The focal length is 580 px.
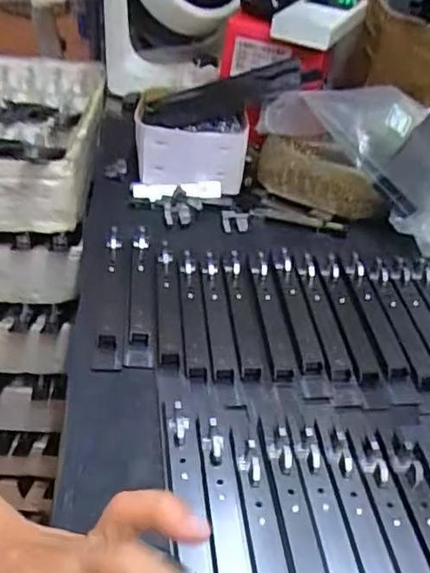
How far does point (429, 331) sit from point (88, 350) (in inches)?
11.60

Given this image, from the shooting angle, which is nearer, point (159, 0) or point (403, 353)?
point (403, 353)

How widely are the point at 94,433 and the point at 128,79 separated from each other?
0.720m

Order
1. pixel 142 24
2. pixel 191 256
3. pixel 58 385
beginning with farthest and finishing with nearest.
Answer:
pixel 142 24, pixel 58 385, pixel 191 256

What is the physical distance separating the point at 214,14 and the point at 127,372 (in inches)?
25.01

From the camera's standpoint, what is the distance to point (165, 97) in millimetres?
750

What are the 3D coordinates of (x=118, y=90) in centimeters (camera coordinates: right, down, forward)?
(-16.6, -32.9, 101.0)

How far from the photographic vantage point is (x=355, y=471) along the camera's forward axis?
0.381 meters

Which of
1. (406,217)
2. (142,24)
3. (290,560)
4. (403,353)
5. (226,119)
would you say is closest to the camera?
(290,560)

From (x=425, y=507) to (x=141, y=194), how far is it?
1.511ft

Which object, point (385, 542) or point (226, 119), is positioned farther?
point (226, 119)

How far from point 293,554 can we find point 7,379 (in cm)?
60.0

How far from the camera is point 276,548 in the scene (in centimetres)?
33.3

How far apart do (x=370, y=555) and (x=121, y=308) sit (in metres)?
0.271

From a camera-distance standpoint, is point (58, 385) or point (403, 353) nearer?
point (403, 353)

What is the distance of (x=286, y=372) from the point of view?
46.6 cm

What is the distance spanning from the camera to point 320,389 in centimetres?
46.2

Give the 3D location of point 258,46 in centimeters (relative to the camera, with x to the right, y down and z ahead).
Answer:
(4.9, -28.4, 73.4)

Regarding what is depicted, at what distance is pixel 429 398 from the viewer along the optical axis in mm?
466

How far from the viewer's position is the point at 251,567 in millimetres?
320

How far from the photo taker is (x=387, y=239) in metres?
0.628

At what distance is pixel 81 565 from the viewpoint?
186mm

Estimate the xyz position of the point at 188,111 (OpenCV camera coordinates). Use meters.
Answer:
(-0.035, -0.214, 0.741)
